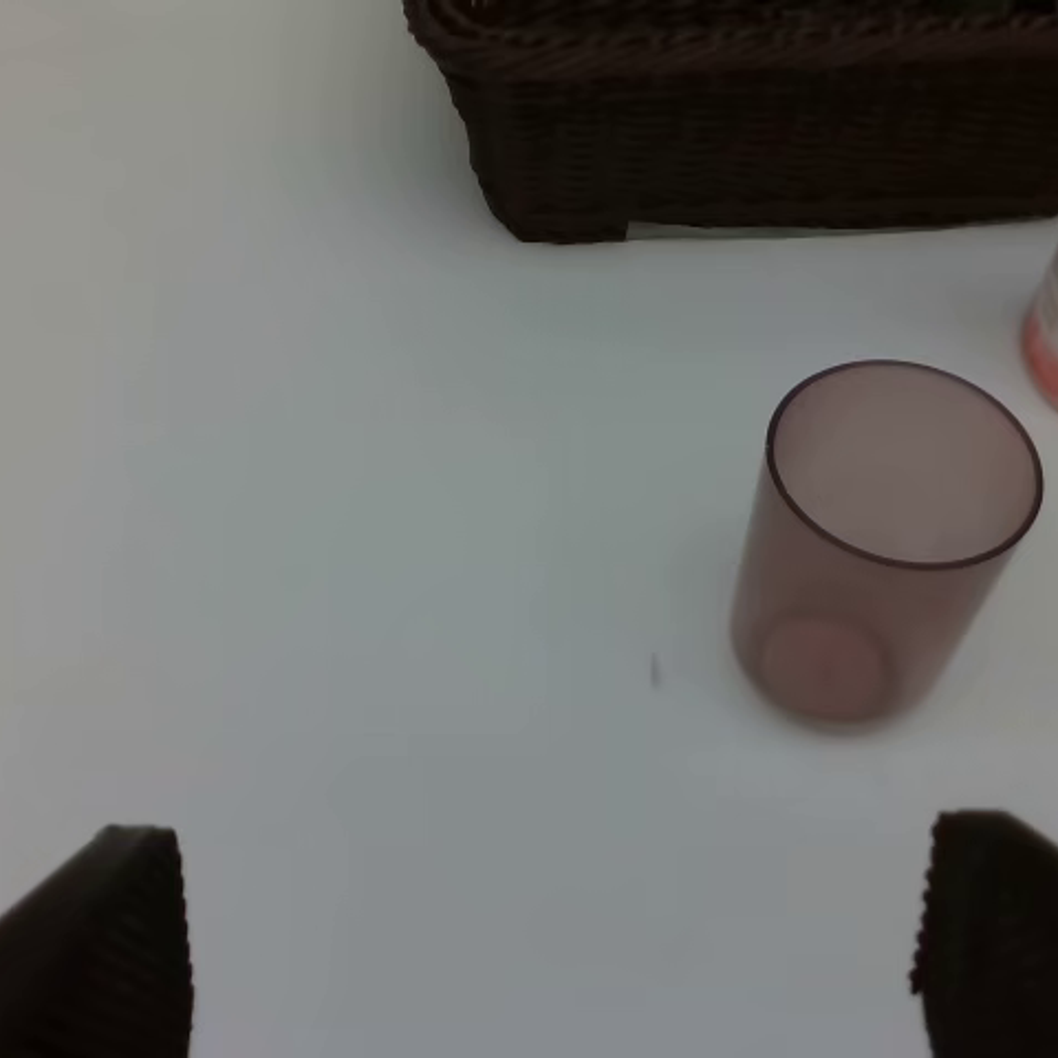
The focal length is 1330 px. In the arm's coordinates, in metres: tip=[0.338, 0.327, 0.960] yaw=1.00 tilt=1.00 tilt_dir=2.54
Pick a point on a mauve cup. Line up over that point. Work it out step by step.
Mauve cup: at (898, 497)
Going straight down, the gripper lands: below the image
Error right in the image ≈ 0.115 m
Error up in the image ≈ 0.177 m
Image right, in the arm's axes = (cos(yaw), sin(yaw)) = (cos(1.00), sin(1.00)) = (0.540, 0.841)
Image up, in the arm's axes = (-sin(yaw), cos(yaw)) = (-0.841, 0.540)
Move = error right * image right + error up * image up = 0.115 * (0.540, 0.841) + 0.177 * (-0.841, 0.540) = (-0.087, 0.192) m
Target = tip + move = (0.338, 0.327) + (-0.087, 0.192) = (0.251, 0.519) m
Distance to move = sqrt((-0.087)^2 + 0.192^2) = 0.211 m
Already lined up (within 0.02 m)? 0.211 >= 0.02, so no
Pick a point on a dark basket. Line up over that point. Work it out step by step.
Dark basket: at (616, 115)
Going straight down, the gripper lands: below the image
Error right in the image ≈ 0.043 m
Error up in the image ≈ 0.342 m
Image right, in the arm's axes = (cos(yaw), sin(yaw)) = (cos(1.00), sin(1.00)) = (0.540, 0.841)
Image up, in the arm's axes = (-sin(yaw), cos(yaw)) = (-0.841, 0.540)
Move = error right * image right + error up * image up = 0.043 * (0.540, 0.841) + 0.342 * (-0.841, 0.540) = (-0.264, 0.221) m
Target = tip + move = (0.338, 0.327) + (-0.264, 0.221) = (0.074, 0.548) m
Distance to move = sqrt((-0.264)^2 + 0.221^2) = 0.344 m
Already lined up (within 0.02 m)? 0.344 >= 0.02, so no
